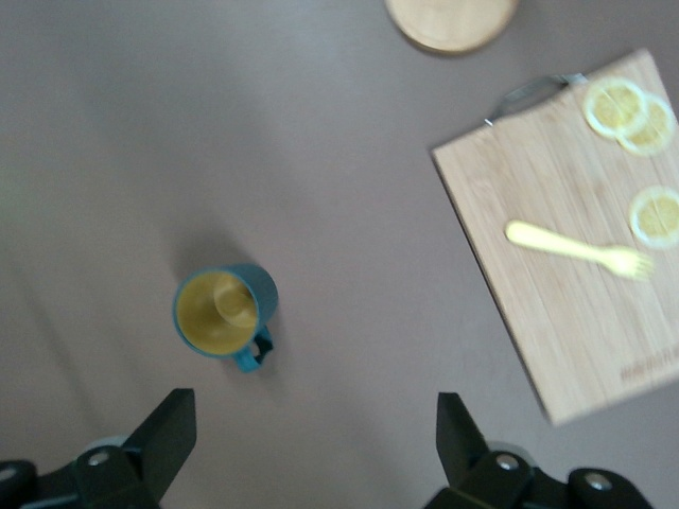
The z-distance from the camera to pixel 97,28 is 46 cm.
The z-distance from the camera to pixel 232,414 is 48 cm.
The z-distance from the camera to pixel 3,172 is 47 cm.
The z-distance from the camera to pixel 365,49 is 44 cm.
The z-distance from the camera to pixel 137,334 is 48 cm.
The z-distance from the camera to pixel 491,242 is 44 cm.
